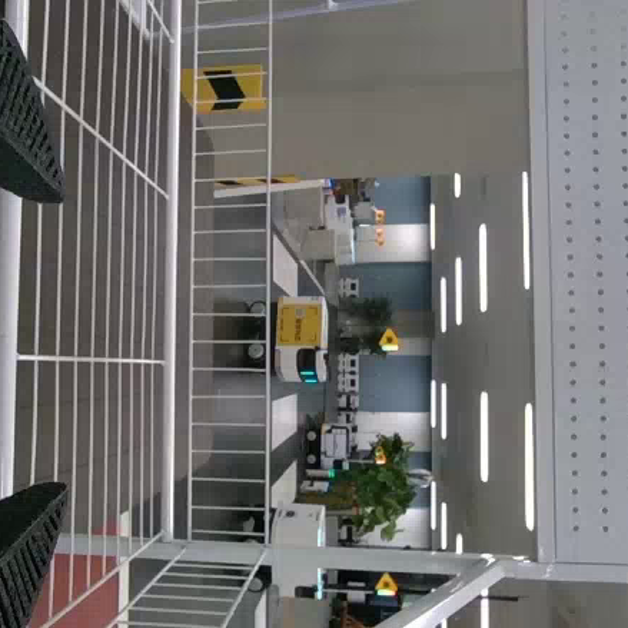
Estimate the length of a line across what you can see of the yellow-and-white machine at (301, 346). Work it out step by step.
Real span: about 72.2 cm
Edge pixels: (301, 298), (301, 381)
Span in the image = 381 - 298 = 83 px
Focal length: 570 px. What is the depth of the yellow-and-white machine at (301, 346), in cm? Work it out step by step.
Depth = focal length * real span / span in the image = 570 * 72.2 / 83 = 495.8 cm
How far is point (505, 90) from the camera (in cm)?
161.4
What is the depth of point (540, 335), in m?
0.505
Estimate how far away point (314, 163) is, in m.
2.180
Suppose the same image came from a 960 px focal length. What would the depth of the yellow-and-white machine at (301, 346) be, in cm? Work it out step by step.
Depth = focal length * real span / span in the image = 960 * 72.2 / 83 = 835.1 cm
